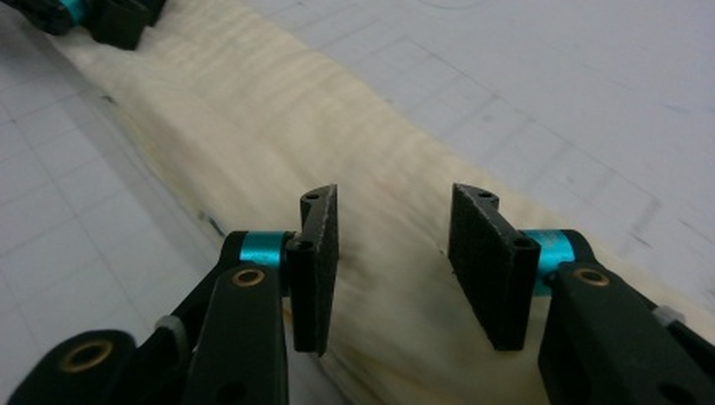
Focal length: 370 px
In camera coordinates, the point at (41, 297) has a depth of 107 mm.
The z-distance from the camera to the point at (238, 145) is 125 mm.
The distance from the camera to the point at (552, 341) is 66 mm.
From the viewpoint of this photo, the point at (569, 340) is 61 mm away.
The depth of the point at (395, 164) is 117 mm.
